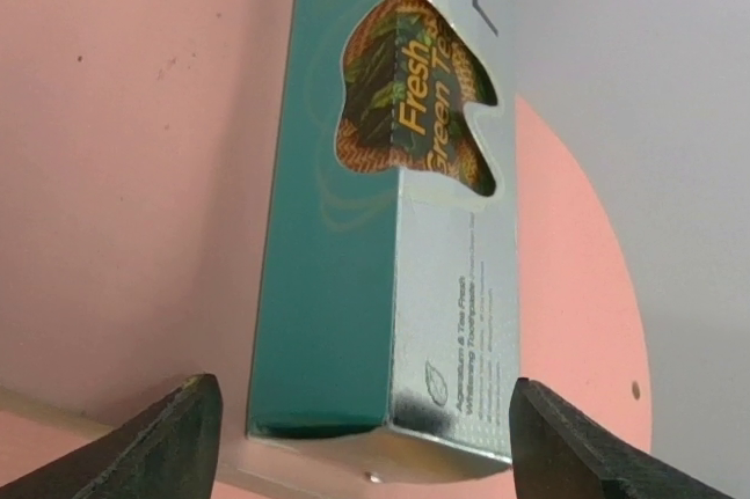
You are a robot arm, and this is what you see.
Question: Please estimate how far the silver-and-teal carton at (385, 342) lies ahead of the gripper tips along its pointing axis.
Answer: Roughly 0.2 in ahead of the tips.

